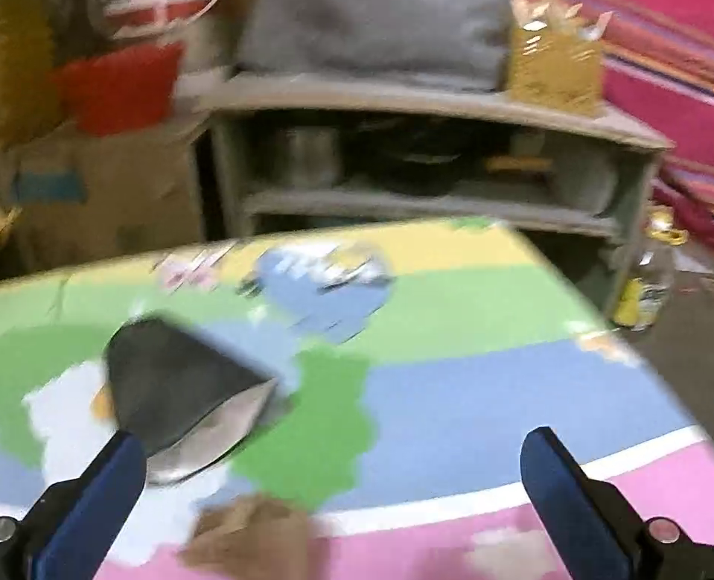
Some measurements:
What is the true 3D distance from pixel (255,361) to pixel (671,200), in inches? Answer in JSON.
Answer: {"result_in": 51.3}
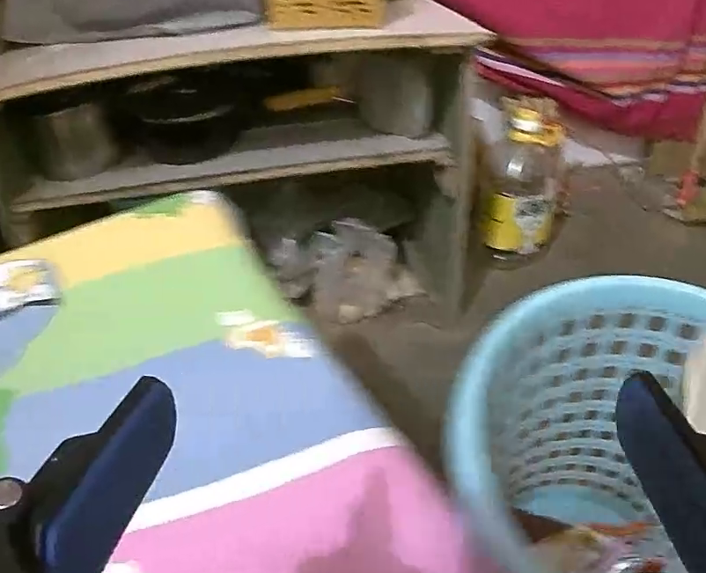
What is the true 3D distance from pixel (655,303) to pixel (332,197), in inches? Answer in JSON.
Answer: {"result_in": 30.9}
